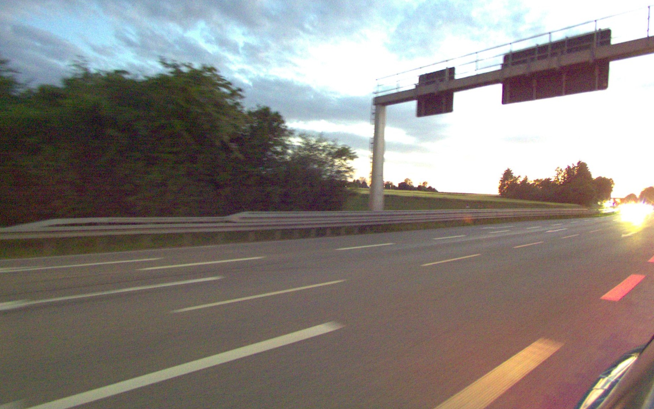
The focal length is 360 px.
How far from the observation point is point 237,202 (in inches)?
716

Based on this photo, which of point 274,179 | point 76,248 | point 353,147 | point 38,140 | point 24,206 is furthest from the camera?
point 353,147

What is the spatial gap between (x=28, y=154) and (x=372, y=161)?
52.5ft

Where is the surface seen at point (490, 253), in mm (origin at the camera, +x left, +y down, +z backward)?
(-4973, 1432, -10857)

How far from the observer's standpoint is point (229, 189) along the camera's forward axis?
687 inches

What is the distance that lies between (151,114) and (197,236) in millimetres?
5528

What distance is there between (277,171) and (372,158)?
18.9 ft

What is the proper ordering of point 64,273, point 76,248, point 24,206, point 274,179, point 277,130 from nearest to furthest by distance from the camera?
1. point 64,273
2. point 76,248
3. point 24,206
4. point 274,179
5. point 277,130

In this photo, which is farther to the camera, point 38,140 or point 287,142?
point 287,142

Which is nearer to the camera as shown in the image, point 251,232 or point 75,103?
point 75,103

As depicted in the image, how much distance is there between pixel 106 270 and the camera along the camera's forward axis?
7.60m

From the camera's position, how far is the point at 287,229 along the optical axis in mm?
18735

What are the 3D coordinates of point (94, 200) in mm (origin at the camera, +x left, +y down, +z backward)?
(9082, -156, -13824)

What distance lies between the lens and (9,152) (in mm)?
12736

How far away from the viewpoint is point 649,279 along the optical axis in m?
7.20

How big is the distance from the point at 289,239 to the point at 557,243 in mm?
10654

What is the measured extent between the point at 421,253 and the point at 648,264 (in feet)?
18.4

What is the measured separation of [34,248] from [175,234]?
460 centimetres

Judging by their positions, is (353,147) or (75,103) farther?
(353,147)

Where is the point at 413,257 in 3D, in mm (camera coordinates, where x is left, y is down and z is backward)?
(-2414, 1423, -9980)

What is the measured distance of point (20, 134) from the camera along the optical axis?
13085 mm

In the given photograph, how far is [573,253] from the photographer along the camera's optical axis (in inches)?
436

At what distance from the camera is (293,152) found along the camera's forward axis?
2049 centimetres
